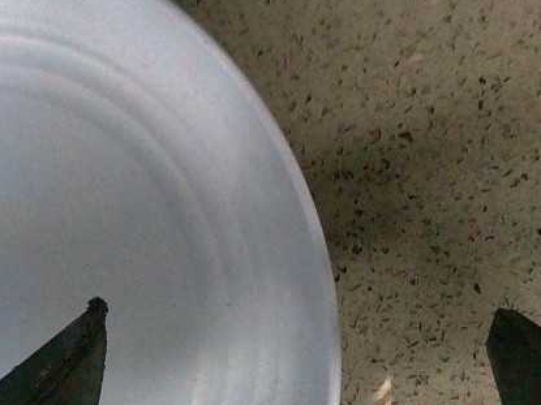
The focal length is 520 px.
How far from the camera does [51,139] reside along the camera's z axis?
5.93 inches

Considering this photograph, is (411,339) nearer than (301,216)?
No

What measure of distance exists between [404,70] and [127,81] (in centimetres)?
7.8

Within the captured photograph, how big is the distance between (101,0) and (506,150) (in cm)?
11.6

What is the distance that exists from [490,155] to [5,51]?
14.2 cm

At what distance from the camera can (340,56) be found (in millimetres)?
152

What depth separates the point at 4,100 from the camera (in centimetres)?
15.2

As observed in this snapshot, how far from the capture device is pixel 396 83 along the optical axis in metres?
0.150

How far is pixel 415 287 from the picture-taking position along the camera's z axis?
0.146m

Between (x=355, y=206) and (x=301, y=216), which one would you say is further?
(x=355, y=206)

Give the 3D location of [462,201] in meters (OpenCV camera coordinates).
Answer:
(0.053, 0.000, 0.146)

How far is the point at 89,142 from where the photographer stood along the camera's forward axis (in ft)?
0.490

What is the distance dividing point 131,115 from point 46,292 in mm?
57

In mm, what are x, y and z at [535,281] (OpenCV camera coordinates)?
(72, 22, 143)

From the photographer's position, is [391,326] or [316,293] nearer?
[316,293]

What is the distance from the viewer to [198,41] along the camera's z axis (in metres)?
0.126

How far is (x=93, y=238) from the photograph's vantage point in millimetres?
148

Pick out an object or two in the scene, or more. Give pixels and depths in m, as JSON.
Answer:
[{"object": "light blue plate", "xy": [54, 227], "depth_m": 0.149}]
